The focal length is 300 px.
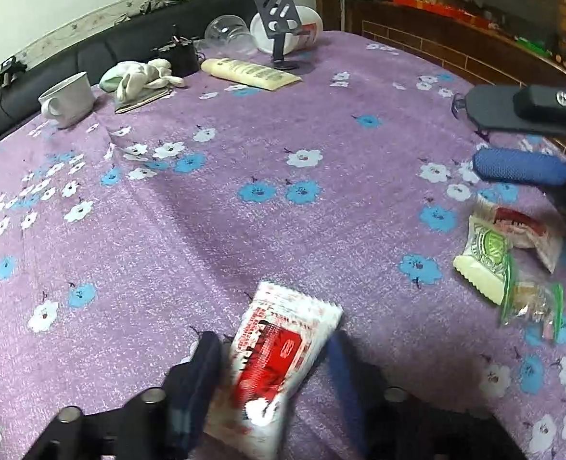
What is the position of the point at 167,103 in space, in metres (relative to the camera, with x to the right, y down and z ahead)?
(-0.140, -0.160, 0.324)

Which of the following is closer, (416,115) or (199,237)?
(199,237)

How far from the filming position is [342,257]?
158 mm

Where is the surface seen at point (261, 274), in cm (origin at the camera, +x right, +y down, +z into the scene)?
(-1.1, 2.3, 15.2)

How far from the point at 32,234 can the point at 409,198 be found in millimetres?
299

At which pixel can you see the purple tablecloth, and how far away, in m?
(201, 216), 0.182 m

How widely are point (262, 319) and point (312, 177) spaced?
11.6 cm

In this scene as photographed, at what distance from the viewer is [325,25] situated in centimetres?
133.2

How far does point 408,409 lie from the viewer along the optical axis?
0.210 feet

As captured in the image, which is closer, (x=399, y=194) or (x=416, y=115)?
(x=399, y=194)

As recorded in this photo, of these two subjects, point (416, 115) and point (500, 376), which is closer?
point (500, 376)

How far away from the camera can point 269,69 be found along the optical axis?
338mm

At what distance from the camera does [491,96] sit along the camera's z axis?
0.083 metres

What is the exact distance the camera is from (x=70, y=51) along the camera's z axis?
91.8cm

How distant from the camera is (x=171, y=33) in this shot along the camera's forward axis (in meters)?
1.092

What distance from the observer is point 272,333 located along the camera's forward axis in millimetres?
116

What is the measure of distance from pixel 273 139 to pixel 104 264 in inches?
6.42

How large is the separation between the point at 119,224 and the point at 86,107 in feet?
1.012

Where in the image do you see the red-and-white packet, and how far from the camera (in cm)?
(276, 370), 10.6 cm
